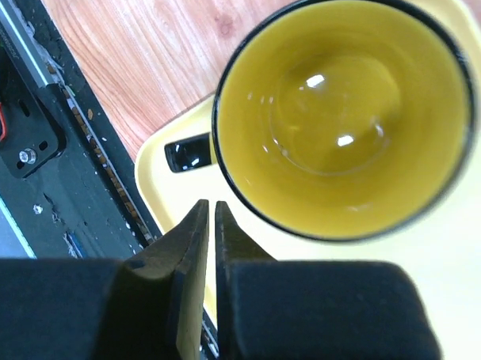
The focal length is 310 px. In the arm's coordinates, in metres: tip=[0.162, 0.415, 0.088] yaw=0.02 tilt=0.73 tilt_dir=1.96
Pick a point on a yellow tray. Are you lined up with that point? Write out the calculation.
Yellow tray: pixel (457, 257)
Going straight down, the gripper lands at: (246, 178)
Gap right in the image ≈ 0.129 m
Gap up in the image ≈ -0.039 m
Image right, in the arm's axes = (cos(yaw), sin(yaw)) = (cos(0.02), sin(0.02)) = (1.000, 0.020)
Image up, in the arm's axes = (-sin(yaw), cos(yaw)) = (-0.020, 1.000)
Move = gap right × image right + gap up × image up = 0.129 × (1.000, 0.020) + (-0.039) × (-0.020, 1.000) = (0.130, -0.036) m
Target = tip + move = (0.162, 0.415) + (0.130, -0.036) = (0.292, 0.379) m
Distance to move = √(0.130² + (-0.036)²) = 0.135 m
Lined up (within 0.02 m)? 0.135 ≥ 0.02, so no
